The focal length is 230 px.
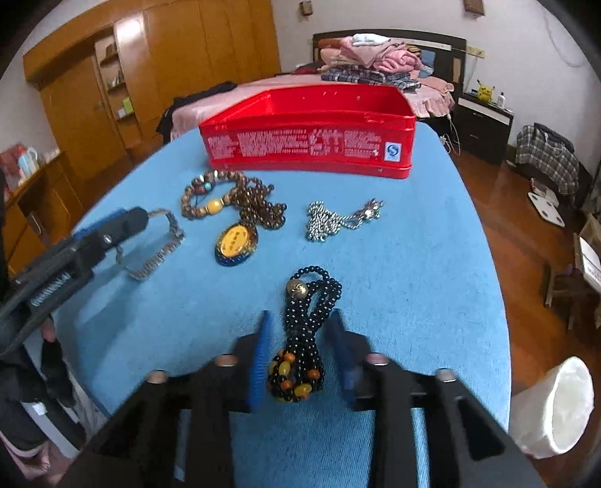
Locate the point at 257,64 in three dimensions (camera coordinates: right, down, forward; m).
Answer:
(-0.649, -2.757, 2.726)

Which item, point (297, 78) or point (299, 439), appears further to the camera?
point (297, 78)

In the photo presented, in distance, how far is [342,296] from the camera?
0.443 ft

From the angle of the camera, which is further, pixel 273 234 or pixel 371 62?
pixel 371 62

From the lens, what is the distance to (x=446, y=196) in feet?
0.641

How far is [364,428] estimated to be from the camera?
0.262ft

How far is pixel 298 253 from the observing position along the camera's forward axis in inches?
6.42

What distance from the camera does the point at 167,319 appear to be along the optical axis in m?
0.134

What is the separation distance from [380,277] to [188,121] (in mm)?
1445

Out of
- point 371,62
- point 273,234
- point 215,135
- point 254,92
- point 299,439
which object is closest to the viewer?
point 299,439

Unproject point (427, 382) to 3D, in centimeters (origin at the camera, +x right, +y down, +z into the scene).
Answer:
(4.3, 4.6, 5.9)

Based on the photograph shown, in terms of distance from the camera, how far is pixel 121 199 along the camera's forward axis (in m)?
0.292

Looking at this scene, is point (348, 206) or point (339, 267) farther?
point (348, 206)

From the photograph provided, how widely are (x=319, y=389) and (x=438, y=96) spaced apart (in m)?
2.011

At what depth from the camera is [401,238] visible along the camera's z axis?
0.162 meters

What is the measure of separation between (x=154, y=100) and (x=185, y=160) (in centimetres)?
300.3

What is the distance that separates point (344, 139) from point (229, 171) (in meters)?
0.146

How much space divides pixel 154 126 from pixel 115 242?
325.5cm

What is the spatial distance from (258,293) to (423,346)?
0.342 ft

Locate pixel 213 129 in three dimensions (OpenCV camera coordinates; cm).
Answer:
(-10.0, -13.4, 23.3)

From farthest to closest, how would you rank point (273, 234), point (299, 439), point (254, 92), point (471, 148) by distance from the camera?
point (471, 148)
point (254, 92)
point (273, 234)
point (299, 439)

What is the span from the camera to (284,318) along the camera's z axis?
12.9cm

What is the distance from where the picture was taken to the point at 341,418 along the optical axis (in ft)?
0.281
